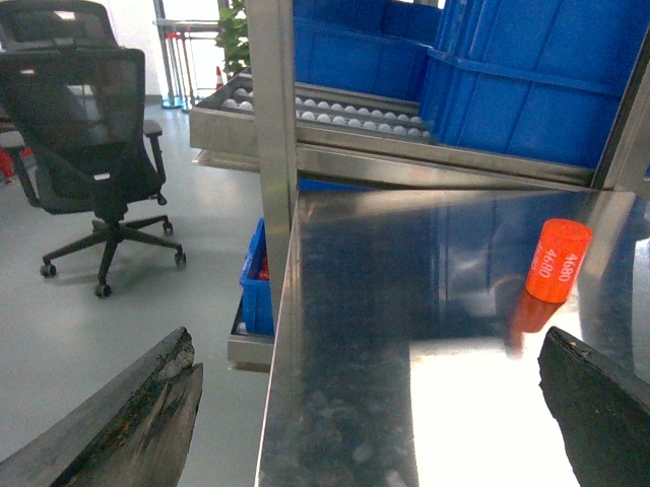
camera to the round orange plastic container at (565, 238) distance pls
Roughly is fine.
16 in.
